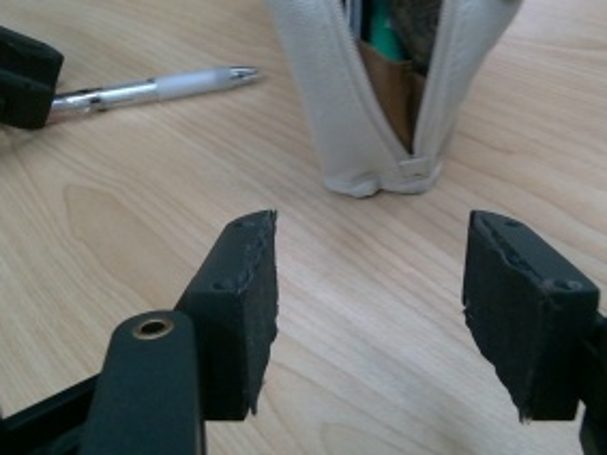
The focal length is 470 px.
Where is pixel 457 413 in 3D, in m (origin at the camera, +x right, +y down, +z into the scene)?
(0.043, 0.052, 0.129)

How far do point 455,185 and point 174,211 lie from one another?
0.11 m

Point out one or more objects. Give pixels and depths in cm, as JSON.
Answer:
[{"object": "pen", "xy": [153, 89], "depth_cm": 24.3}]

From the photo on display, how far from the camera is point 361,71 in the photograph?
137 mm

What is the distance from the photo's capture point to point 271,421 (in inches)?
5.38

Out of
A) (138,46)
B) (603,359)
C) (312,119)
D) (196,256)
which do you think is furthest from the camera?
(138,46)

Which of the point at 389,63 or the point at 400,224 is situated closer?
the point at 389,63

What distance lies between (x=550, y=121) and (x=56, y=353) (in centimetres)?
21.1

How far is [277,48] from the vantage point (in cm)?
26.4

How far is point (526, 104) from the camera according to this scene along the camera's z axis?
0.20 meters

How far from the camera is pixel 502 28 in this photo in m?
0.13

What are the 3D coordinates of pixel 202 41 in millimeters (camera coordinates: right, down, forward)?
(-60, -111, 281)

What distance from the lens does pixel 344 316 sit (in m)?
0.15

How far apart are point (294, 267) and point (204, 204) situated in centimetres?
5.2

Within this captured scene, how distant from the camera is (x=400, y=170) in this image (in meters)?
0.17

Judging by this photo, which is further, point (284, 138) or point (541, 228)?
point (284, 138)

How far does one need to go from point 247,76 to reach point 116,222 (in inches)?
3.93

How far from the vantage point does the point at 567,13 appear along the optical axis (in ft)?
0.80
